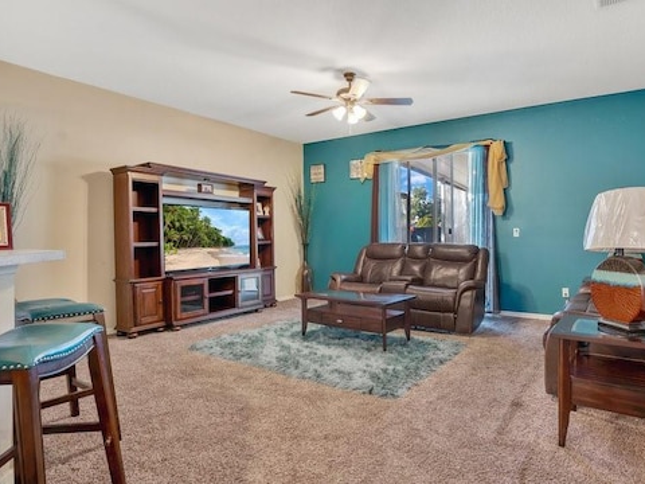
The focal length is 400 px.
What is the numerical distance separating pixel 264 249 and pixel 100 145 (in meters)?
2.42

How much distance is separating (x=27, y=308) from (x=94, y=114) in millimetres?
2797

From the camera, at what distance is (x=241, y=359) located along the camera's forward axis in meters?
3.39

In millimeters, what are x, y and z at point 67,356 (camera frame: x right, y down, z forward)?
(-787, 358, 1345)

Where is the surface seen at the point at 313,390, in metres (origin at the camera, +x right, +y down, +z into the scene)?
(-0.05, 0.97, 2.66)

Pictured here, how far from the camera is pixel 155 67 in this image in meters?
3.94

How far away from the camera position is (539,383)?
2609 mm

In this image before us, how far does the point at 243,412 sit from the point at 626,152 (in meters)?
4.59

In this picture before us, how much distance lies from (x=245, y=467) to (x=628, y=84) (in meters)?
4.84

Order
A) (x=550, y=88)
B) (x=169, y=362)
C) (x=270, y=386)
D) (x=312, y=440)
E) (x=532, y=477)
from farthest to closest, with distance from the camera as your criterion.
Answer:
(x=550, y=88)
(x=169, y=362)
(x=270, y=386)
(x=312, y=440)
(x=532, y=477)

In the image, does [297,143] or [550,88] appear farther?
[297,143]

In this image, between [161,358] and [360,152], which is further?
[360,152]

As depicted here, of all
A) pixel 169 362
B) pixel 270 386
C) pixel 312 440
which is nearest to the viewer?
pixel 312 440

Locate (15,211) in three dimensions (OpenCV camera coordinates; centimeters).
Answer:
(-272, -27, 390)

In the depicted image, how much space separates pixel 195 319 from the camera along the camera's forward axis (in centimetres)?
474

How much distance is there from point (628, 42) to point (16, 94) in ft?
17.5

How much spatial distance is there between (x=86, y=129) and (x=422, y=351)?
4.02m

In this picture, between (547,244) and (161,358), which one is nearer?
(161,358)

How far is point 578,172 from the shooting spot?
4.42 metres

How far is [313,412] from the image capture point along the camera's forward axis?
235cm

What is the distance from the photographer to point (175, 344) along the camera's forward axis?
13.0ft

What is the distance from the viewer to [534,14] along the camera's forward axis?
2.73 m

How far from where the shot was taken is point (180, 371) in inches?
125
